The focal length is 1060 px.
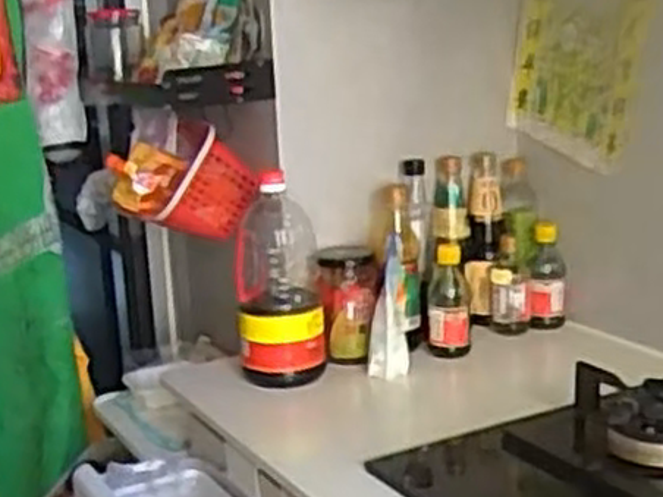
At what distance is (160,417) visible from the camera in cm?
163.9

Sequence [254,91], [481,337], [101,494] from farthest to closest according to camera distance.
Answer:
[481,337]
[254,91]
[101,494]

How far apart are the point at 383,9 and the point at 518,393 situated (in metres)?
0.734

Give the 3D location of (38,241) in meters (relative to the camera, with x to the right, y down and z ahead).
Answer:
(-0.471, -0.012, 1.690)

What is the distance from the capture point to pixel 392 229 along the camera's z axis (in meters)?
1.515

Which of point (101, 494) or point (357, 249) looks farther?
point (357, 249)

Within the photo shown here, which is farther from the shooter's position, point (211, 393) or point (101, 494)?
point (211, 393)

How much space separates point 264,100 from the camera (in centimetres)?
146.0

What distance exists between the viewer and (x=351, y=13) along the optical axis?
1895 mm

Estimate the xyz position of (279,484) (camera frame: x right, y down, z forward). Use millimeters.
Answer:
(-59, 266, 1189)

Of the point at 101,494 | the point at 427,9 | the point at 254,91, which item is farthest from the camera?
the point at 427,9

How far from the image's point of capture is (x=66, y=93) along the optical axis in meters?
1.690

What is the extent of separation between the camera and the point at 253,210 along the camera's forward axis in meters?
1.419

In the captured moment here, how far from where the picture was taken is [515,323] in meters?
1.582

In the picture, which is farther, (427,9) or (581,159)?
(427,9)

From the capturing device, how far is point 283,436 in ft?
4.888

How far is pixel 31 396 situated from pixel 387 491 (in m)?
0.852

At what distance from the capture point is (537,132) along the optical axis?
1.603 m

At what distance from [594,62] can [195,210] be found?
59.6 centimetres

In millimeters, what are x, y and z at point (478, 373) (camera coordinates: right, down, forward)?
(206, 175, 1501)

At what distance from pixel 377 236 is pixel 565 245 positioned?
288mm

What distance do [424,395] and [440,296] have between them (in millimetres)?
152

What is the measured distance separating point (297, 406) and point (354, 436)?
0.095 m
